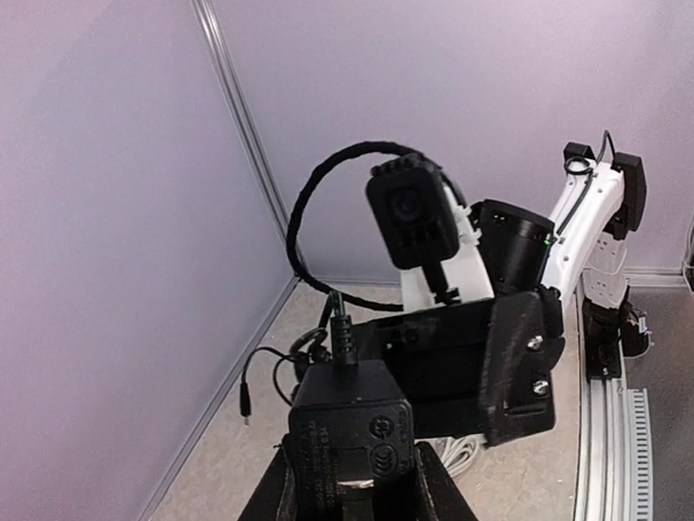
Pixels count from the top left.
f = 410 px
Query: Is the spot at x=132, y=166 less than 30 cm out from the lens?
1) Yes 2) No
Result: 2)
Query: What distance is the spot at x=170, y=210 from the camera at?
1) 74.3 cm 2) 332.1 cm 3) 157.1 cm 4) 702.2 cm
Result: 1)
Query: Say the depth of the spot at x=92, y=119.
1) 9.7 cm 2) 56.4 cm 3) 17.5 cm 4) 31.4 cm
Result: 2)
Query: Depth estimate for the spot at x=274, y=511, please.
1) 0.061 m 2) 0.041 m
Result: 1)
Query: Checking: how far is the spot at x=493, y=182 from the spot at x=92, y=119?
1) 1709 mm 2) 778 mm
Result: 2)
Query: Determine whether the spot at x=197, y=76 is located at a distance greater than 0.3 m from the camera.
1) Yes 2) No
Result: 1)
